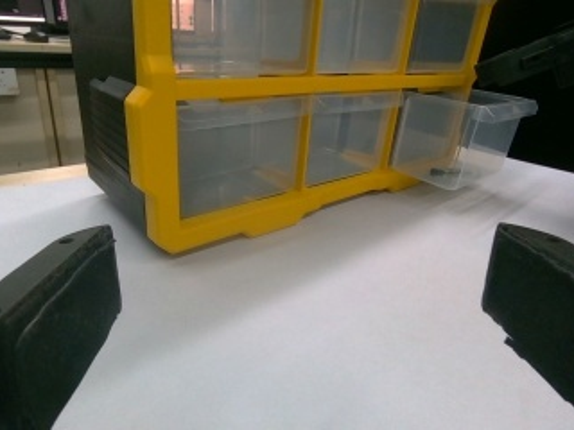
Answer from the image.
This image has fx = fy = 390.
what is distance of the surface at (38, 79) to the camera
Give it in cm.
108.2 centimetres.

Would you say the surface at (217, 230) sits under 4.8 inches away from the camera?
No.

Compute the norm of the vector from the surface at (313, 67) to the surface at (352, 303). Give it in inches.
7.0 inches.

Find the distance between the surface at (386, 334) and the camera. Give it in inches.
8.8 inches.

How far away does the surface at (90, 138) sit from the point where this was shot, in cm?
30.7 centimetres.

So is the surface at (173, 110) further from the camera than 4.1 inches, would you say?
Yes.

